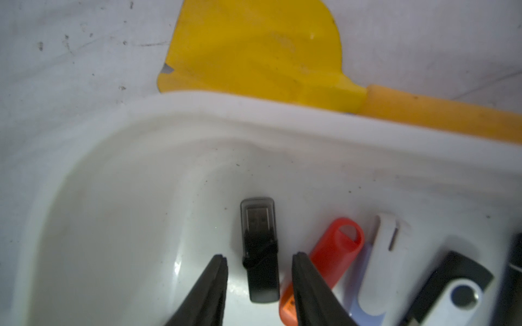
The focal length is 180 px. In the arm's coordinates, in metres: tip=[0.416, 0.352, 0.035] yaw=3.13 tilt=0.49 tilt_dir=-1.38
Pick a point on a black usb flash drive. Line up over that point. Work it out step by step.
Black usb flash drive: at (260, 240)
Going straight down, the gripper lands at: (259, 260)
Error right in the picture ≈ 0.000 m
Error up in the picture ≈ 0.010 m
Picture right, in the arm's axes = (cos(yaw), sin(yaw)) = (cos(3.13), sin(3.13)) = (-1.000, 0.012)
Picture up, in the arm's axes = (-sin(yaw), cos(yaw)) = (-0.012, -1.000)
Move = error right × picture right + error up × picture up = 0.000 × (-1.000, 0.012) + 0.010 × (-0.012, -1.000) = (0.000, -0.010) m
Target = tip + move = (0.416, 0.352) + (0.000, -0.010) = (0.416, 0.342) m
Distance to move = √(0.000² + (-0.010)²) = 0.010 m
Lined up before moving (within 0.02 m)? 0.010 < 0.02, so yes
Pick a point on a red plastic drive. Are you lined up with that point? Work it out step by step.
Red plastic drive: at (336, 245)
Going straight down, the gripper lands at: (259, 260)
Error right in the picture ≈ 0.040 m
Error up in the picture ≈ 0.010 m
Picture right, in the arm's axes = (cos(yaw), sin(yaw)) = (cos(3.13), sin(3.13)) = (-1.000, 0.012)
Picture up, in the arm's axes = (-sin(yaw), cos(yaw)) = (-0.012, -1.000)
Move = error right × picture right + error up × picture up = 0.040 × (-1.000, 0.012) + 0.010 × (-0.012, -1.000) = (-0.040, -0.010) m
Target = tip + move = (0.416, 0.352) + (-0.040, -0.010) = (0.376, 0.342) m
Distance to move = √((-0.040)² + (-0.010)²) = 0.041 m
Lined up (within 0.02 m)? 0.041 ≥ 0.02, so no
